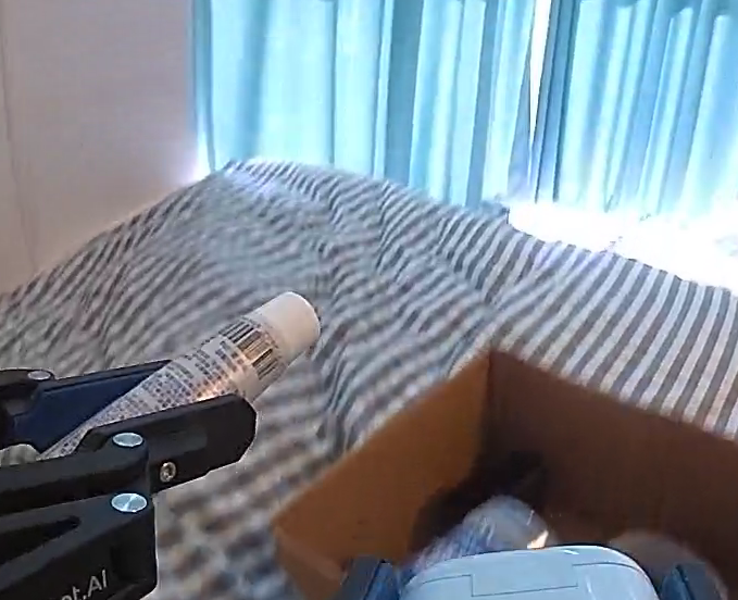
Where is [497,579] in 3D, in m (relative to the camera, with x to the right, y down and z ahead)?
(0.020, 0.046, 0.102)

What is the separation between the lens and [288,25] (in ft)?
4.21

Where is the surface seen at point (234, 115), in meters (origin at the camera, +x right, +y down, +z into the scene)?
(-0.275, -0.362, 1.275)

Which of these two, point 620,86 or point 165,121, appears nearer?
point 165,121

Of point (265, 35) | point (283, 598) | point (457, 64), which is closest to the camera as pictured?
point (283, 598)

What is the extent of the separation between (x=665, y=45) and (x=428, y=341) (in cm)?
202.4

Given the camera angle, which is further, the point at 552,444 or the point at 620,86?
the point at 620,86

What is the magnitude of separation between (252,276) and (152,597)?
0.34m

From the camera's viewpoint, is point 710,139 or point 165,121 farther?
point 710,139

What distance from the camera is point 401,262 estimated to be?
732mm

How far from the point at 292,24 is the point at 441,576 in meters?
1.34

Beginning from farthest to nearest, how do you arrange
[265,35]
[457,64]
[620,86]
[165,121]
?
[620,86] → [457,64] → [265,35] → [165,121]

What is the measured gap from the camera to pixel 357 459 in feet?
1.12

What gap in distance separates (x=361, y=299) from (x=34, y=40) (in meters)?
0.57

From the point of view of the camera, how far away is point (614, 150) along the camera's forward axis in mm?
2355

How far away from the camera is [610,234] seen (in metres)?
2.21

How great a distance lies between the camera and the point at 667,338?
56.9 centimetres

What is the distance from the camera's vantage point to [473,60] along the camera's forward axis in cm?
185.5

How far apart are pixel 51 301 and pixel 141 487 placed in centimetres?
64.9

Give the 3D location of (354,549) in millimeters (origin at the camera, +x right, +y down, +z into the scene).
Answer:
(-11, 137, 357)

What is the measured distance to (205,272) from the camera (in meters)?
0.59

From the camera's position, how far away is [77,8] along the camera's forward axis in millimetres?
796

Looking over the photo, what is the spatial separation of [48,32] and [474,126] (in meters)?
1.39
